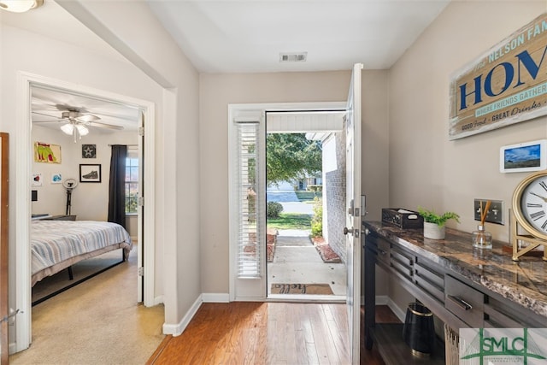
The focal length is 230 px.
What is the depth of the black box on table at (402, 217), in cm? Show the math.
Edges: (381, 216), (423, 221)
True size ≈ 28.2 cm
Size in pixels = √((423 - 381)² + (221 - 216)²) = 42 px
Distance = focal length × true size / size in pixels = 230 × 28.2 / 42 = 154.4 cm
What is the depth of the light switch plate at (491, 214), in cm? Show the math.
Edges: (473, 212), (503, 212)
True size ≈ 15.7 cm
Size in pixels = 503 - 473 = 30 px
Distance = focal length × true size / size in pixels = 230 × 15.7 / 30 = 120.4 cm
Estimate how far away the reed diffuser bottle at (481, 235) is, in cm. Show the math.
Edges: (481, 224), (481, 249)
True size ≈ 11.5 cm
Size in pixels = 249 - 224 = 25 px
Distance = focal length × true size / size in pixels = 230 × 11.5 / 25 = 105.8 cm
